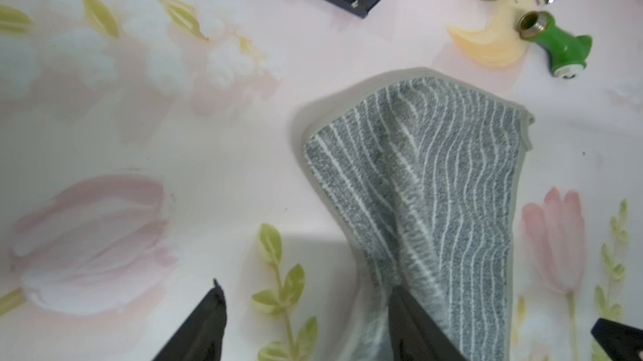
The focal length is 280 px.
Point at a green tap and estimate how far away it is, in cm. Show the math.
Position in the image: (568, 49)
Opposite edges: (517, 25), (586, 64)
Apparent span = sqrt((586 - 517)^2 + (64 - 25)^2) = 79 px
Actual span ≈ 8.0 cm
Distance from the camera = focal length * actual span / apparent span = 280 * 8.0 / 79 = 28.4 cm
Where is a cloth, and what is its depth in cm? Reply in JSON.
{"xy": [416, 162], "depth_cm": 19.5}
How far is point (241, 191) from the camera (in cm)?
16.6
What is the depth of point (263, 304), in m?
0.16
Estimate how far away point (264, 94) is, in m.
0.18
